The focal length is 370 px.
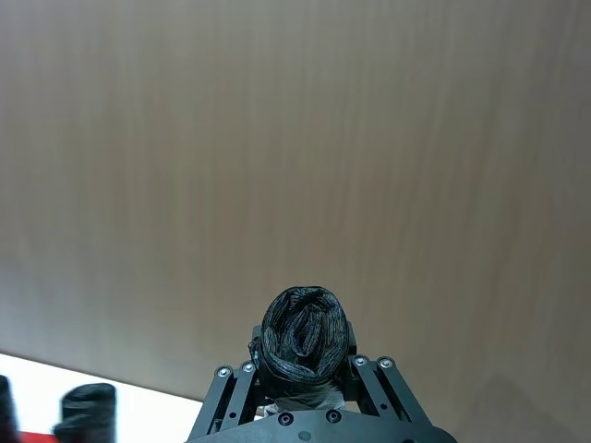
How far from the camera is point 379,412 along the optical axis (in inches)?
4.80

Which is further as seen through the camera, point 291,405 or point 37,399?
point 37,399

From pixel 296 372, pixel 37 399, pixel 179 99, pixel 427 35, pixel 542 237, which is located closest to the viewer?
pixel 296 372

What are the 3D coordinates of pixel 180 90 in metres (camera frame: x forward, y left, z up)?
(0.402, 0.126, 0.146)

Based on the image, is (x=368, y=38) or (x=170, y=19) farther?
(x=170, y=19)

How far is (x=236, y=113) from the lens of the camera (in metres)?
0.396

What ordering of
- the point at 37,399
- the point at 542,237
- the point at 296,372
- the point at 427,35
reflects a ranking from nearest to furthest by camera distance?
the point at 296,372 < the point at 427,35 < the point at 542,237 < the point at 37,399

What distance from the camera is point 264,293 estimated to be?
455 mm

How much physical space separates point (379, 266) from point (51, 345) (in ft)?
1.717

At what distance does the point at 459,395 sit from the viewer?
1.432ft

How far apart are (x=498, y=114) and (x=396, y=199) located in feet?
0.401

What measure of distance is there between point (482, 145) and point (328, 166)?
0.152 metres

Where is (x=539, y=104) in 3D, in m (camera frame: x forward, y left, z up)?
(0.328, -0.224, 0.107)

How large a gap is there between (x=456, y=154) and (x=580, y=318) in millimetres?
219

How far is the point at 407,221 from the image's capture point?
1.273 ft

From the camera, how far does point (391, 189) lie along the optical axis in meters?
0.382

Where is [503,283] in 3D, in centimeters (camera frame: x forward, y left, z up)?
(38.5, -22.4, -6.6)

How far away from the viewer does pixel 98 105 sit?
0.431 metres

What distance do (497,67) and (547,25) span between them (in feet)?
0.152

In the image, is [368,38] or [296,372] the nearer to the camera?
[296,372]

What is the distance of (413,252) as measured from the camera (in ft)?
1.302

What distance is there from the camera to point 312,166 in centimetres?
39.4

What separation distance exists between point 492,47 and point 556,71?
2.29 inches
